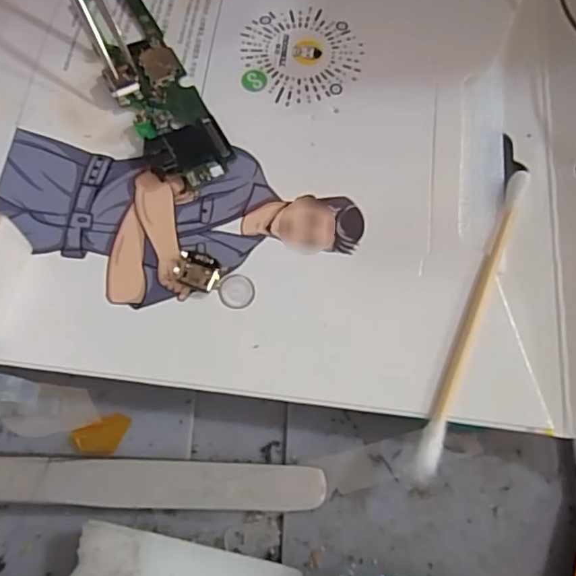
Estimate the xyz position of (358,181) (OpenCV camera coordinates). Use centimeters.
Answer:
(1.6, -2.5, 12.4)

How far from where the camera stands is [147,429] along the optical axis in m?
0.114

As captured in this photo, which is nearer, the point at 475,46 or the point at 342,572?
the point at 342,572

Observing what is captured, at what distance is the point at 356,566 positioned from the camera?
108 millimetres

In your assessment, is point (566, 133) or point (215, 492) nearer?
point (215, 492)

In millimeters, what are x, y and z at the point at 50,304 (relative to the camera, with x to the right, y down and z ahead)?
(-50, 4, 110)

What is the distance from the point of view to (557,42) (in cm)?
13.9

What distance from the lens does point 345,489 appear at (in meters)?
0.112

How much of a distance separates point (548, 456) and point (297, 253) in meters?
0.070

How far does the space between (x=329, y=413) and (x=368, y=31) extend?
0.096 metres

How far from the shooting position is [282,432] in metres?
0.116

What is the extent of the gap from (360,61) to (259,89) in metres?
0.026

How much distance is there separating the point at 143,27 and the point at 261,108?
0.038 meters

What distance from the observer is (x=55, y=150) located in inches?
4.80

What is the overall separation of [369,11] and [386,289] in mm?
77

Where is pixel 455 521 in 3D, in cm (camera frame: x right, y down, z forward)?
(3.4, 4.8, 11.2)

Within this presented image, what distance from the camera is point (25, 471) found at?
0.103 meters

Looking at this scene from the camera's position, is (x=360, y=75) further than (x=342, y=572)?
Yes

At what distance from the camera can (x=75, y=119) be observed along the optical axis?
124 mm

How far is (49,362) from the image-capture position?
107mm

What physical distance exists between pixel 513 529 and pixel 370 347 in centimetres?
4.7
